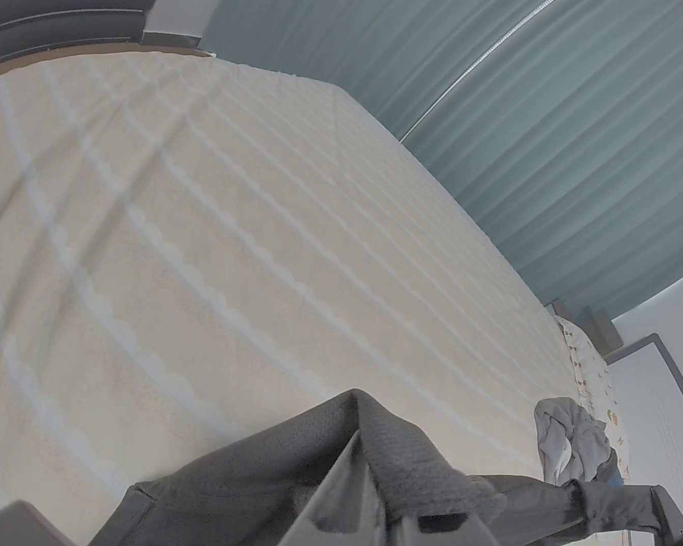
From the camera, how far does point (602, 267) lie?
1062 millimetres

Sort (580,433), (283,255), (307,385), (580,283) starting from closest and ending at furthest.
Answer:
(307,385)
(283,255)
(580,433)
(580,283)

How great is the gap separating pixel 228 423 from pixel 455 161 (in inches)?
55.64

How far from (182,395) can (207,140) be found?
321mm

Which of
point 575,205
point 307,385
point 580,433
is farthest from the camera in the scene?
point 575,205

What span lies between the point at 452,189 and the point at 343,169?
995 millimetres

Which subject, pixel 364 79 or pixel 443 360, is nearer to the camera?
pixel 443 360

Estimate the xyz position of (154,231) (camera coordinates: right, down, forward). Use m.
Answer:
(-0.173, -0.040, 0.222)

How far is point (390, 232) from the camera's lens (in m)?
0.48

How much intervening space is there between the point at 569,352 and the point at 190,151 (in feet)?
4.59

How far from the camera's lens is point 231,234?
273mm

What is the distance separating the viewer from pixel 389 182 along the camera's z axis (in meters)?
0.64

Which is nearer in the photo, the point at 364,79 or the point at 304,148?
the point at 304,148

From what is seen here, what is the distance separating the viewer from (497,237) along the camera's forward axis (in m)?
1.29

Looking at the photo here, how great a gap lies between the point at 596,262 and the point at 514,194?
25.46 inches

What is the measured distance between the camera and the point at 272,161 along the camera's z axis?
1.286 feet

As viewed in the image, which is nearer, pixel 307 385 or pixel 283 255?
pixel 307 385

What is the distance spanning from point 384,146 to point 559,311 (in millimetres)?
1403

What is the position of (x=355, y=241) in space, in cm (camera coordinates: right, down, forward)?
(2.1, -4.7, 39.5)

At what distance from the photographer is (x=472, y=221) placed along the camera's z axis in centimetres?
97.8

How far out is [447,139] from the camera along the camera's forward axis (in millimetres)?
1190

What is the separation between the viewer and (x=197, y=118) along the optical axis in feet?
1.14

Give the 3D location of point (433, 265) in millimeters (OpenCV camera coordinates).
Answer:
(183, -16, 510)
